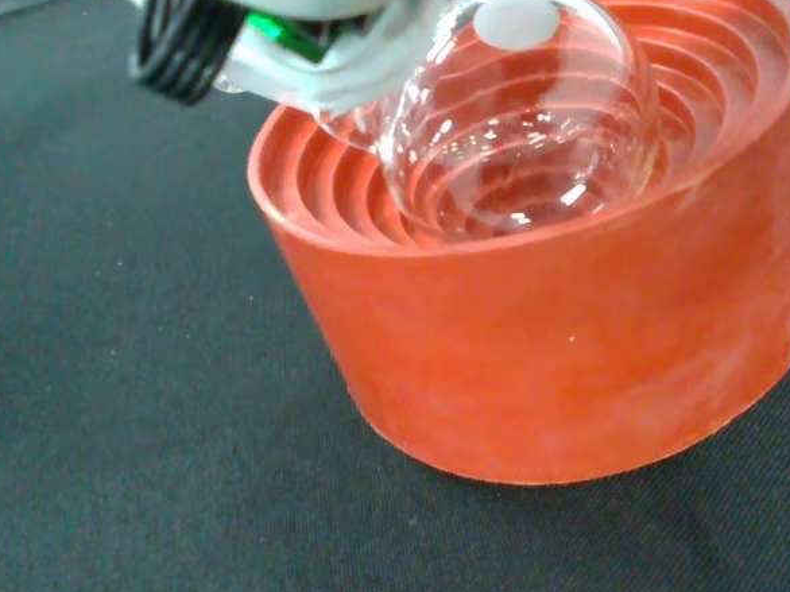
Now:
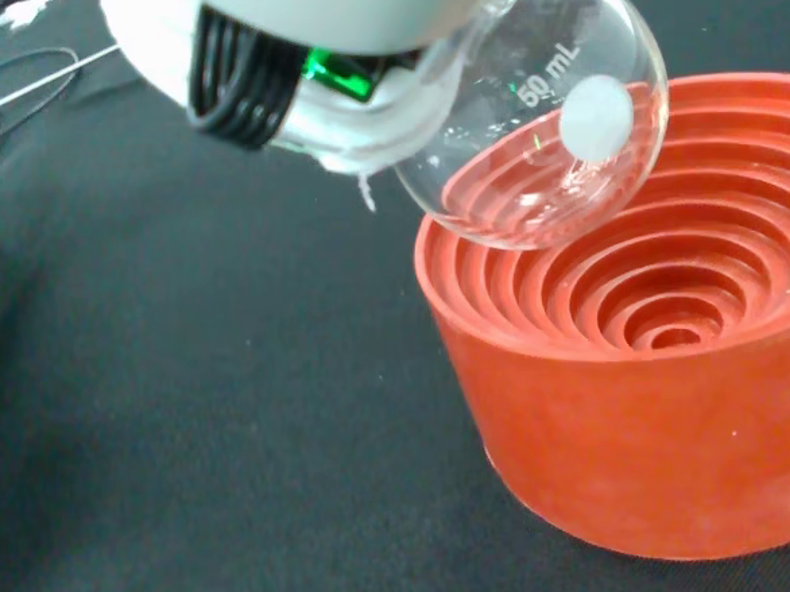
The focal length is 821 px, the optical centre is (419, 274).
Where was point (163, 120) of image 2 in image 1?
[69, 41]
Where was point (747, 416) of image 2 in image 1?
[584, 318]
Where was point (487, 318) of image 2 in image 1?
[323, 223]
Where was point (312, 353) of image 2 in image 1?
[185, 275]
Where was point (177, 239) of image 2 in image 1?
[65, 158]
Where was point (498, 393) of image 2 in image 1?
[328, 298]
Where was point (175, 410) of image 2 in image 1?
[34, 333]
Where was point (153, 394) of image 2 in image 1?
[14, 317]
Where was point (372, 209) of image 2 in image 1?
hidden
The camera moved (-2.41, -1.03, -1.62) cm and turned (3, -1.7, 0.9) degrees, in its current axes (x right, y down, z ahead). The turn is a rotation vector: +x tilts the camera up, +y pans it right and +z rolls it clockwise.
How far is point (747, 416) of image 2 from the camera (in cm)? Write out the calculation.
In image 1: (584, 318)
Lens distortion: small
Without the rotation = (584, 318) rotated by (-3, 1.7, -0.9) degrees = (611, 359)
Shift in x = 611 − 747 = -136 px
Pixels from centre = 611 − 419 = 192 px
Depth = (focal length × move right − pixels from centre × move ahead) ÷ shift = (821 × (-2.41) − 192 × (-1.62)) ÷ (-136) = (-1978.61 − (-311.04)) ÷ (-136) = -1667.57 ÷ (-136) = 12.3 cm
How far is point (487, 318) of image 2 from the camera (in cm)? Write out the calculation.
In image 1: (323, 223)
Lens distortion: small
Without the rotation = (323, 223) rotated by (-3, 1.7, -0.9) degrees = (347, 267)
Shift in x = 347 − 487 = -140 px
Pixels from centre = 347 − 419 = -72 px
Depth = (focal length × move right − pixels from centre × move ahead) ÷ shift = (821 × (-2.41) − (-72) × (-1.62)) ÷ (-140) = (-1978.61 − 116.64) ÷ (-140) = -2095.25 ÷ (-140) = 15.0 cm
